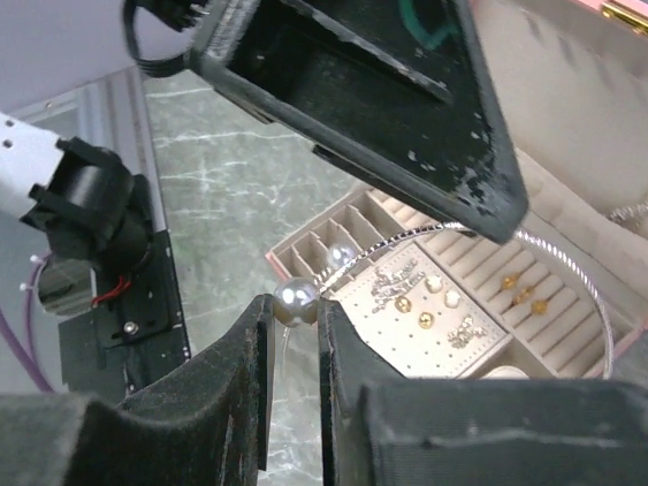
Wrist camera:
1. What distance separates the spot at pixel (108, 109) from the camera, in cm? Reply in plain English.
Looks like 64.4 centimeters.
2. From the camera's point of view, how much farther is the spot at pixel (60, 9) than the spot at pixel (498, 0), in cm? Reply in plain English.
Something like 24.9 centimeters.
3. Could you estimate how far the spot at pixel (78, 210) is from the camera, in cm? Reply in plain English.
The depth is 39.7 centimeters.
4. Report the depth value at the spot at pixel (635, 310). Answer in cm. Reply in plain English.
About 34.9 centimeters from the camera.
5. Measure how far the spot at pixel (635, 310) and the spot at pixel (632, 96) are from each other. Answer in cm. Reply in plain English.
14.9 centimeters
6. Measure the spot at pixel (140, 184) to the spot at pixel (108, 109), straight line. Answer in cm. Reply in plain English.
Looks like 14.8 centimeters.
7. Which of the spot at pixel (140, 184) and the spot at pixel (632, 96) is the camera farther from? Reply in plain English.
The spot at pixel (140, 184), by depth.
